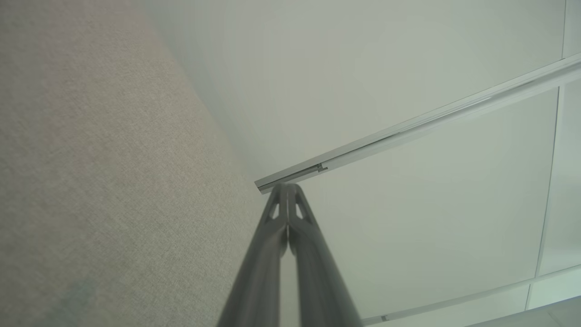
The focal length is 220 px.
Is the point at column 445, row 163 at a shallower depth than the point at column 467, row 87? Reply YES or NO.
NO.
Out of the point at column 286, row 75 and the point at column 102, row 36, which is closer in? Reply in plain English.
The point at column 102, row 36 sits closer.
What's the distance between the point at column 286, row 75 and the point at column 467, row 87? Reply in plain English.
Roughly 52.6cm.
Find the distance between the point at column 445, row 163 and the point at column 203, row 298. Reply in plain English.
The distance is about 83.2cm.
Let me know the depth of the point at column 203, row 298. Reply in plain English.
Roughly 20.8cm.
